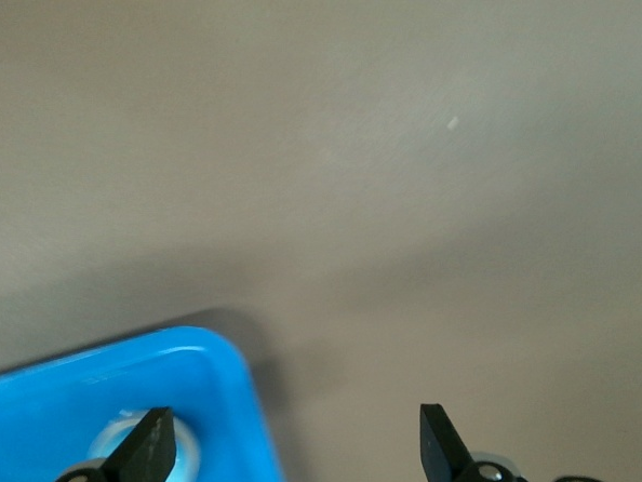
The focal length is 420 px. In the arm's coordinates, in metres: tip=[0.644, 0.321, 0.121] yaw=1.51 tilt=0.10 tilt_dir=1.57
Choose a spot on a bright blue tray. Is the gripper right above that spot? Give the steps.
Bright blue tray: at (44, 411)
Spot straight below the gripper: (289, 328)
Gap right in the image: about -0.157 m
Gap up in the image: about -0.047 m
Image right, in the arm's axes = (cos(yaw), sin(yaw)) = (cos(1.51), sin(1.51)) = (0.061, 0.998)
Image up, in the arm's axes = (-sin(yaw), cos(yaw)) = (-0.998, 0.061)
Move = gap right * image right + gap up * image up = -0.157 * (0.061, 0.998) + (-0.047) * (-0.998, 0.061) = (0.037, -0.160) m
New position = tip + move = (0.644, 0.321) + (0.037, -0.160) = (0.681, 0.161) m
Length of the move = sqrt(0.037^2 + (-0.160)^2) = 0.164 m
Lined up (within 0.02 m)? 0.164 >= 0.02, so no
